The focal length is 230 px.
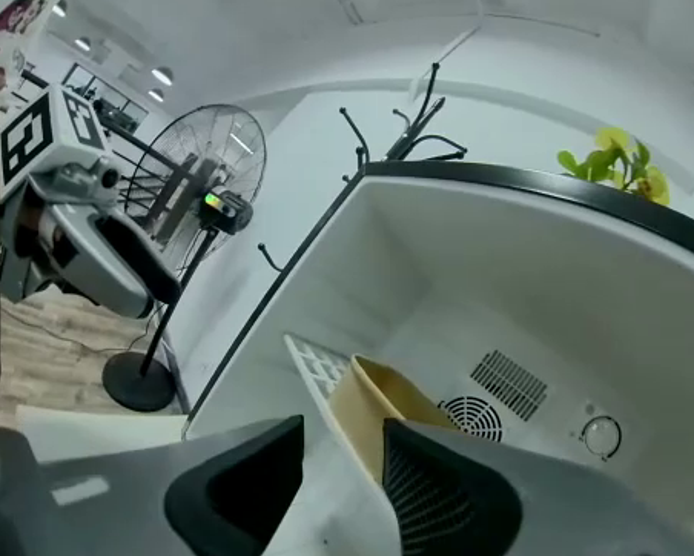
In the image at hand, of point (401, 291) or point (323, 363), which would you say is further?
point (401, 291)

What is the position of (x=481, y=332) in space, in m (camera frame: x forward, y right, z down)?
(0.271, 0.175, 0.067)

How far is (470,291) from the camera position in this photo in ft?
0.887

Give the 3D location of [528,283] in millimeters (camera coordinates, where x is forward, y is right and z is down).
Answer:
(163, 149, 1)

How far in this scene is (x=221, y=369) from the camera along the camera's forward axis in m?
0.253

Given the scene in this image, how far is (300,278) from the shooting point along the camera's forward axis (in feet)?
0.811

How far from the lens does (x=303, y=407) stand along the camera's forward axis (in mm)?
313

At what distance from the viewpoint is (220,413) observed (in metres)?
0.253

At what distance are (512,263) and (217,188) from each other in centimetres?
96.9

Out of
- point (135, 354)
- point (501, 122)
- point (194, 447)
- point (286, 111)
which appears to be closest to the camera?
point (194, 447)

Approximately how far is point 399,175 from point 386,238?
3.50 inches

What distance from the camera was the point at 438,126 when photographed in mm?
874

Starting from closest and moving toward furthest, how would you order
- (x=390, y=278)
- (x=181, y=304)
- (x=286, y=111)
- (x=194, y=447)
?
(x=194, y=447) → (x=390, y=278) → (x=181, y=304) → (x=286, y=111)

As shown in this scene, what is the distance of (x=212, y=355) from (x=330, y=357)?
0.979m

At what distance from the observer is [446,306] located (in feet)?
1.045

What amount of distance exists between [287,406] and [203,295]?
4.009 ft

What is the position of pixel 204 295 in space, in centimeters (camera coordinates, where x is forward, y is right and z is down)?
(123.4, -83.5, 8.8)

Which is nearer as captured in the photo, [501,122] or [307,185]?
[501,122]

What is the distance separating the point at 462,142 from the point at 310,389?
0.978m

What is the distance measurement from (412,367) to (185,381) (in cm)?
131.0

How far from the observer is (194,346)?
3.625 ft

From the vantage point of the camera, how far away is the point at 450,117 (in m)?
0.860

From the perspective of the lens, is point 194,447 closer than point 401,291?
Yes
